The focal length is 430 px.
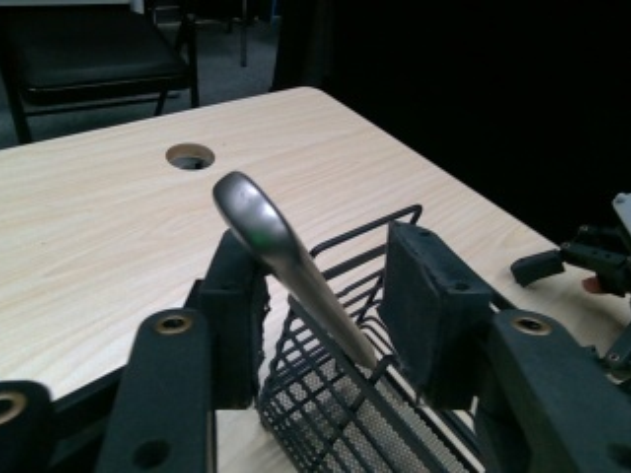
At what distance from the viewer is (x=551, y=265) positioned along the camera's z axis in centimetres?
37.5

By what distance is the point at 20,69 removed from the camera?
91.1 centimetres

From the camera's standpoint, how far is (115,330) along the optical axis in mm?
277

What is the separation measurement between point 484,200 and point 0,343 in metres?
0.46

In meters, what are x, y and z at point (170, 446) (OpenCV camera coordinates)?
(-0.016, 0.024, 0.047)

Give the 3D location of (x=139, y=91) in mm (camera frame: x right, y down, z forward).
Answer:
(-431, -354, 1018)

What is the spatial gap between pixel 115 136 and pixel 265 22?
239.3cm

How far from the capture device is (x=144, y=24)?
1.18m

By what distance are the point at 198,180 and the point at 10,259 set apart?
17.0 cm

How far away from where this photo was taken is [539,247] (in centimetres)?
44.2

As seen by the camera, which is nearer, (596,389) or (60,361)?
(596,389)

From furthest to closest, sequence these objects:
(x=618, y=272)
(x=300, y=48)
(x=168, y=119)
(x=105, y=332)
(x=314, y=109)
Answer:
(x=300, y=48) > (x=314, y=109) > (x=168, y=119) > (x=618, y=272) > (x=105, y=332)

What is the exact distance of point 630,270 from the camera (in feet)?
1.06

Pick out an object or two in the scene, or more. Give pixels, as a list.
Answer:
- metal utensil handle (288,259)

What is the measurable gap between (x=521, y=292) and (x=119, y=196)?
0.37 metres

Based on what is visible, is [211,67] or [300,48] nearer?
[300,48]

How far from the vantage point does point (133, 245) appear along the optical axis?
0.33 metres

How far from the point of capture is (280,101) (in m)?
0.56
